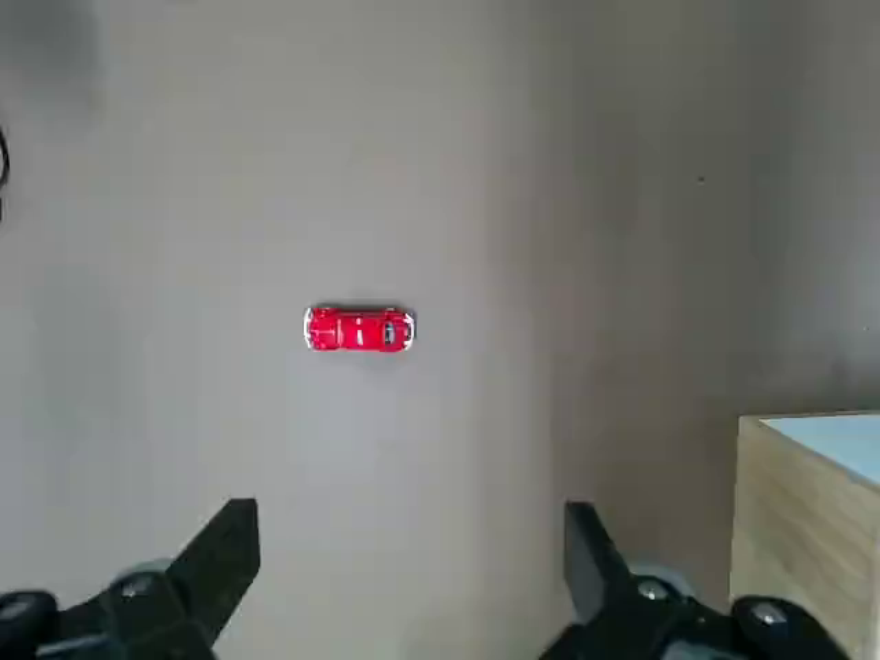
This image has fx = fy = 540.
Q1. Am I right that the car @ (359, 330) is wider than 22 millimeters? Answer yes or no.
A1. Yes.

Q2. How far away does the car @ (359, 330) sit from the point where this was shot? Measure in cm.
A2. It's 55.9 centimeters away.

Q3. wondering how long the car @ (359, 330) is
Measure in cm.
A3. Roughly 11.8 centimeters at its longest.

